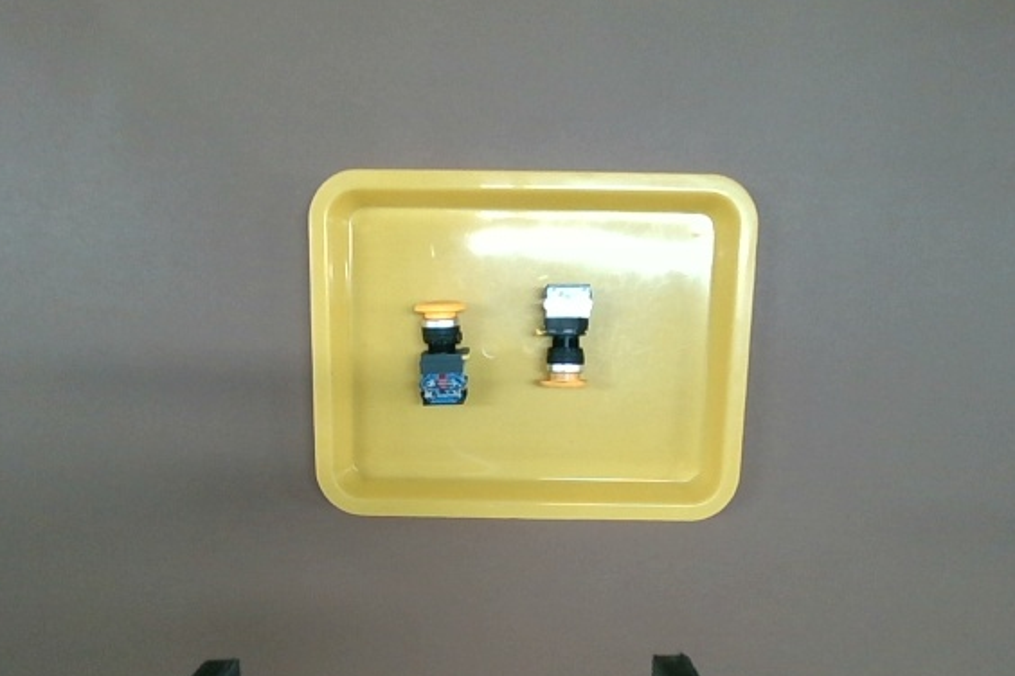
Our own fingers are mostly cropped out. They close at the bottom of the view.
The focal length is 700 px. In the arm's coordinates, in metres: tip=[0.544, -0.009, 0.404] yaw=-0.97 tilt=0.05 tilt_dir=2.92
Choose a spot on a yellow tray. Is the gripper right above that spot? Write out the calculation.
Yellow tray: pixel (636, 446)
Spot straight below the gripper: (495, 411)
Error right in the image ≈ 0.114 m
Error up in the image ≈ -0.031 m
Image right, in the arm's axes = (cos(yaw), sin(yaw)) = (cos(-0.97), sin(-0.97)) = (0.565, -0.825)
Image up, in the arm's axes = (-sin(yaw), cos(yaw)) = (0.825, 0.565)
Move = error right · image right + error up · image up = 0.114 · (0.565, -0.825) + (-0.031) · (0.825, 0.565) = (0.039, -0.112) m
New position = tip + move = (0.544, -0.009) + (0.039, -0.112) = (0.583, -0.121) m
Distance to move = √(0.039² + (-0.112)²) = 0.119 m
Lined up (within 0.02 m)? 0.119 ≥ 0.02, so no
